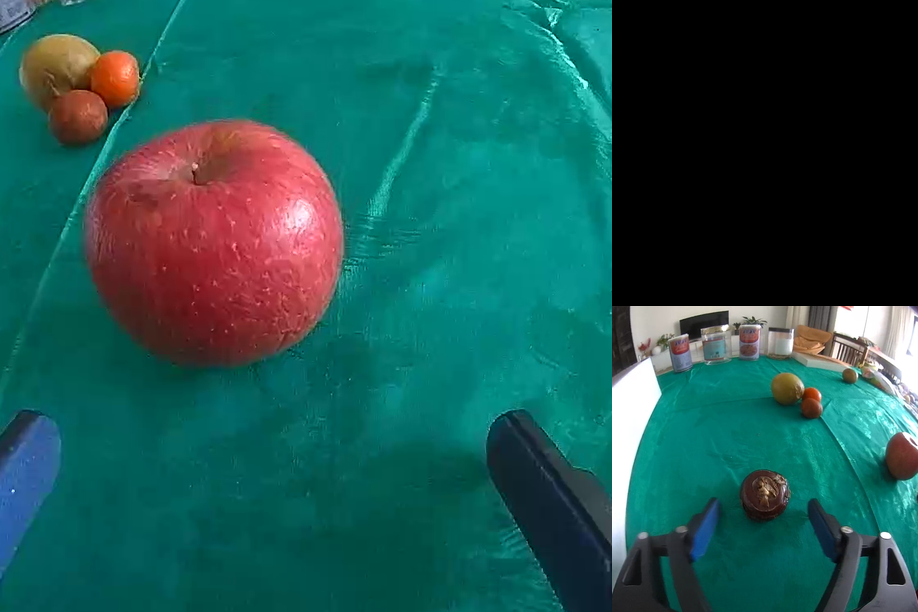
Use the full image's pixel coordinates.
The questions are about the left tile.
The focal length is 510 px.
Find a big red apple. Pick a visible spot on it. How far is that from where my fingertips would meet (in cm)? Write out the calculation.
Where the fingertips would meet: pixel (275, 409), depth ≈ 12.9 cm
Big red apple: pixel (213, 241), depth ≈ 10.9 cm
Ahead = object depth − fingertip depth = 10.9 − 12.9 = -2.0 cm
Right of the fingertips ≈ -1.3 cm
Down from the fingertips ≈ -4.2 cm
Distance = √(ahead² + right² + down²) = √((-2.0)² + (-1.3)² + (-4.2)²) = 4.8 cm
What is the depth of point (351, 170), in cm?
18.9
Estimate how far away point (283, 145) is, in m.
0.12
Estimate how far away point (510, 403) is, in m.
0.12
